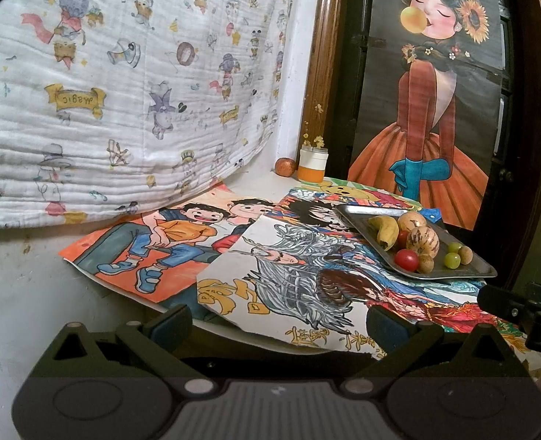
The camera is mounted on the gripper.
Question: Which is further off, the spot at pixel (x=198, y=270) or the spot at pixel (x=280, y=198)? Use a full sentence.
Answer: In terms of distance to the camera, between the spot at pixel (x=198, y=270) and the spot at pixel (x=280, y=198) the larger belongs to the spot at pixel (x=280, y=198).

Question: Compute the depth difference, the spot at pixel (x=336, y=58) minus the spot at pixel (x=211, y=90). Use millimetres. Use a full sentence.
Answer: The depth gap between the spot at pixel (x=211, y=90) and the farther spot at pixel (x=336, y=58) is 423mm.

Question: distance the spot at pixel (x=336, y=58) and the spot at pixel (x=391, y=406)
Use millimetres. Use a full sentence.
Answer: The distance from the spot at pixel (x=336, y=58) to the spot at pixel (x=391, y=406) is 995mm.

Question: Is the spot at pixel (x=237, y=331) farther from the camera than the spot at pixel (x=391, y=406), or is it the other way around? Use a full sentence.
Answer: Out of the spot at pixel (x=237, y=331) and the spot at pixel (x=391, y=406), the one further from the camera is the spot at pixel (x=237, y=331).

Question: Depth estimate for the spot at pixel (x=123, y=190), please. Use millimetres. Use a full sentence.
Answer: In this image, the depth of the spot at pixel (x=123, y=190) is roughly 282mm.

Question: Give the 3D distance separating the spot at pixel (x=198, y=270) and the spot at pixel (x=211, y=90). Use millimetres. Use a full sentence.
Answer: Taking depth into account, the spot at pixel (x=198, y=270) and the spot at pixel (x=211, y=90) are 286mm apart.

